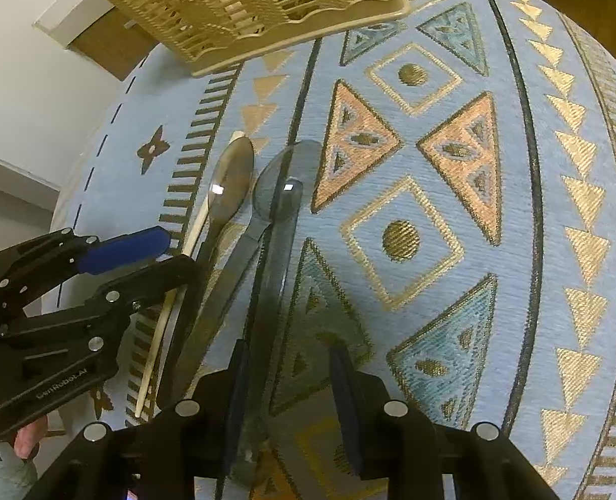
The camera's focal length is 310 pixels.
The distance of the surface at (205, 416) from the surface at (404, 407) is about six centimetres.
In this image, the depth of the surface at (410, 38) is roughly sixteen centimetres.
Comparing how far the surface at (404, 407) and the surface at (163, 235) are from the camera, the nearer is the surface at (404, 407).
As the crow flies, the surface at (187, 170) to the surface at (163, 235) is five centimetres.
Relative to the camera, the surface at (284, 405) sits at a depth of thirteen centimetres.
